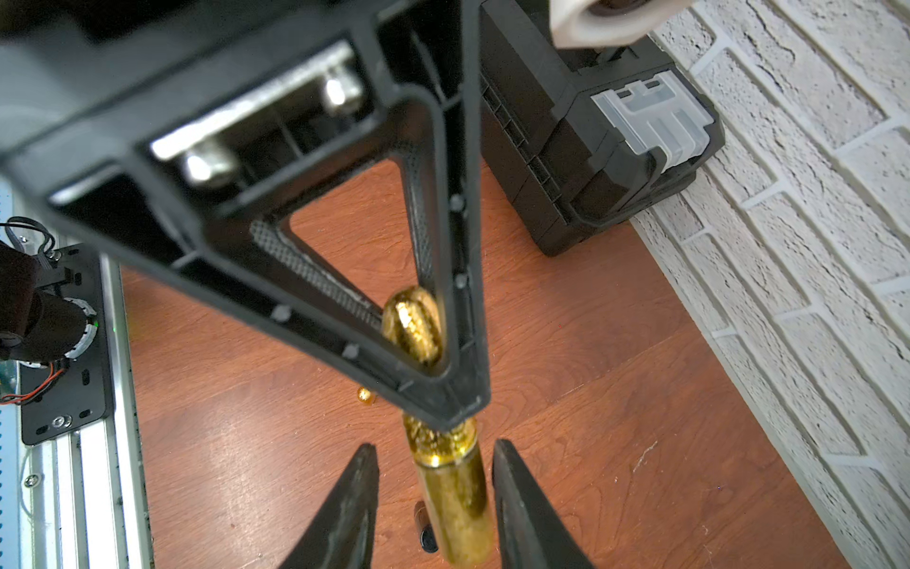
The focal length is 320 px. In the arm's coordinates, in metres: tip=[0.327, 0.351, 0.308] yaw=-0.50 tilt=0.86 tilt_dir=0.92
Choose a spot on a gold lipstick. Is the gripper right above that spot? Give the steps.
Gold lipstick: pixel (453, 503)
Spot straight below the gripper: (443, 463)
Gap right in the image ~ 0.001 m
Gap up in the image ~ -0.008 m
Image right, in the arm's axes = (cos(yaw), sin(yaw)) = (cos(-0.50), sin(-0.50)) = (0.878, -0.479)
Image up, in the arm's axes = (-sin(yaw), cos(yaw)) = (0.479, 0.878)
Move = gap right * image right + gap up * image up = 0.001 * (0.878, -0.479) + (-0.008) * (0.479, 0.878) = (-0.003, -0.008) m
New position = tip + move = (0.327, 0.351) + (-0.003, -0.008) = (0.324, 0.343) m
Distance to move = sqrt((-0.003)**2 + (-0.008)**2) = 0.009 m
Lined up (within 0.02 m)? 0.009 < 0.02, so yes
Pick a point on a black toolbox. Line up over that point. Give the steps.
Black toolbox: pixel (567, 147)
Spot straight below the gripper: (443, 463)
Gap right in the image ~ 0.168 m
Gap up in the image ~ 0.277 m
Image right, in the arm's axes = (cos(yaw), sin(yaw)) = (cos(-0.50), sin(-0.50)) = (0.878, -0.479)
Image up, in the arm's axes = (-sin(yaw), cos(yaw)) = (0.479, 0.878)
Move = gap right * image right + gap up * image up = 0.168 * (0.878, -0.479) + 0.277 * (0.479, 0.878) = (0.280, 0.163) m
New position = tip + move = (0.327, 0.351) + (0.280, 0.163) = (0.607, 0.514) m
Distance to move = sqrt(0.280**2 + 0.163**2) = 0.324 m
Lined up already (within 0.02 m)? 0.324 >= 0.02, so no
